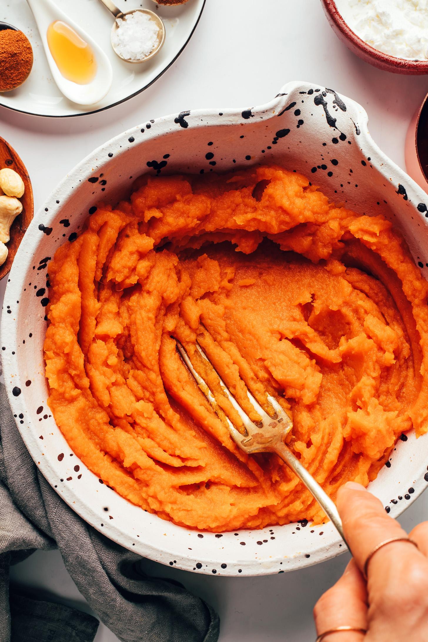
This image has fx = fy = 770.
**Question:** 70 cm — is the honey in spoon closer than that to the camera? (Y/N)
**Answer:** Y

**Question:** 40 cm — is the gold ring on finger at [382, 546] closer than that to the camera? (Y/N)
**Answer:** Y

**Question:** 20 cm — is point [235, 322] closer than that to the camera? (Y/N)
**Answer:** N

